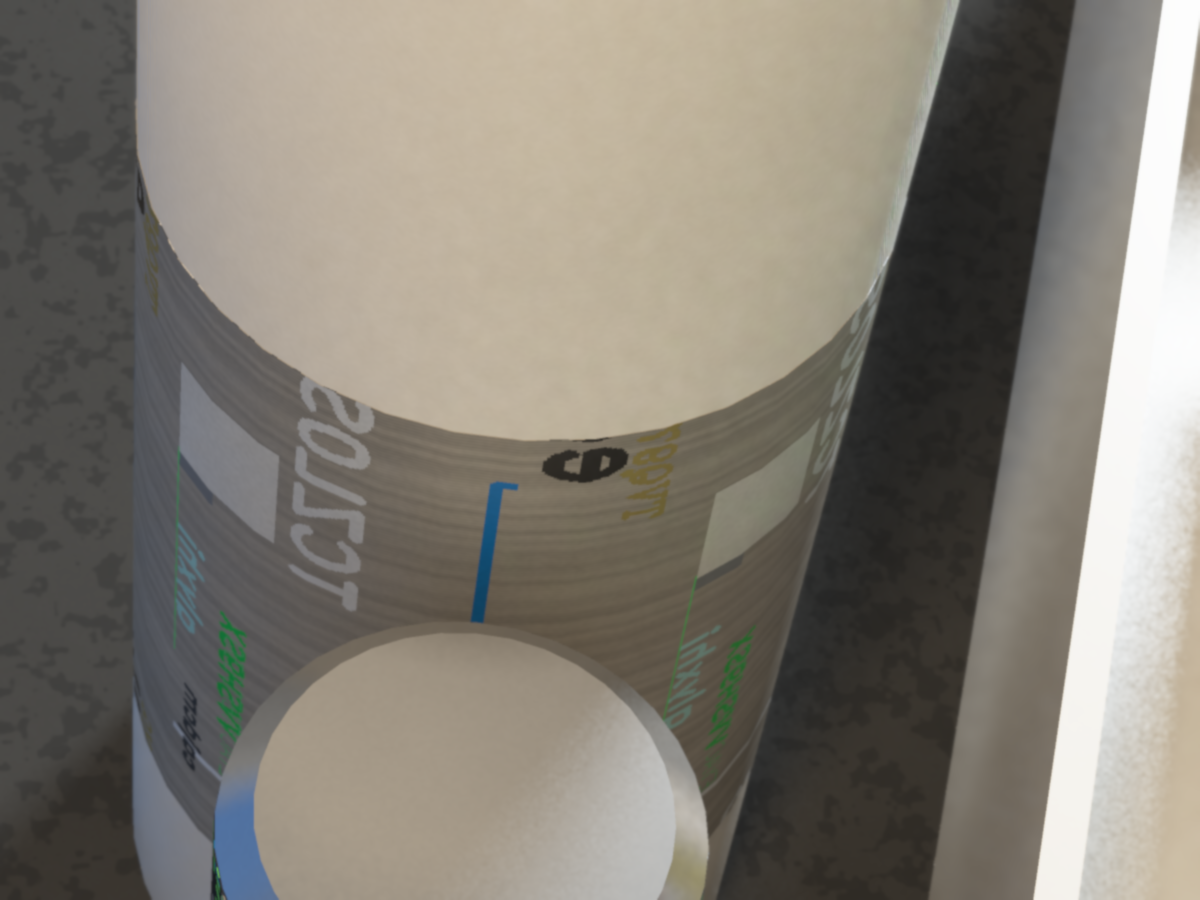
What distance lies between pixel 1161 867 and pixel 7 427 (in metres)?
0.189

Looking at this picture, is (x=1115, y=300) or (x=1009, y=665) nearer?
(x=1115, y=300)

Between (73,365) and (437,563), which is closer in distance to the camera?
(437,563)

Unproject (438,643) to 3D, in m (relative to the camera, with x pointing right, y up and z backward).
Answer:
(-0.018, -0.021, -0.408)

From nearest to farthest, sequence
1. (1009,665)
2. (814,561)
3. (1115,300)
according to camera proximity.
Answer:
(1115,300) → (1009,665) → (814,561)

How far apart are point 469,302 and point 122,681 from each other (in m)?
0.192

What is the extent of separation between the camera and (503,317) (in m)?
0.382

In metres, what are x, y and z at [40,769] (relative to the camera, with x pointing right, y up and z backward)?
(-0.082, -0.047, -0.547)

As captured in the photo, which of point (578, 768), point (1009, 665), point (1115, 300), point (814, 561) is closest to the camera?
point (578, 768)

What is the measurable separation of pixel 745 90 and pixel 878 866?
0.716 feet

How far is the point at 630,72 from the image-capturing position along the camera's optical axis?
1.153 feet

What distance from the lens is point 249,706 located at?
462 mm

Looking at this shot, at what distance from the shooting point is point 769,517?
43.5cm

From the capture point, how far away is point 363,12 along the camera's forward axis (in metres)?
0.351

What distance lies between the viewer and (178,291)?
1.354 ft

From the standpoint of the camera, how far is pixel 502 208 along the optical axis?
36.8 cm

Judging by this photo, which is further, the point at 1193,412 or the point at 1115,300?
the point at 1193,412

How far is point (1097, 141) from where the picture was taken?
21.63 inches

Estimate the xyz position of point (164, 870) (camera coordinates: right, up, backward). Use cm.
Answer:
(-6.1, -5.9, -52.2)

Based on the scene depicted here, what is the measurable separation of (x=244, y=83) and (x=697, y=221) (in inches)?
1.86

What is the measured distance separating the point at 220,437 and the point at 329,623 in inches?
1.10

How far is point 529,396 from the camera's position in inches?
15.47

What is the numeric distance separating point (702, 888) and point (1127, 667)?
189 mm
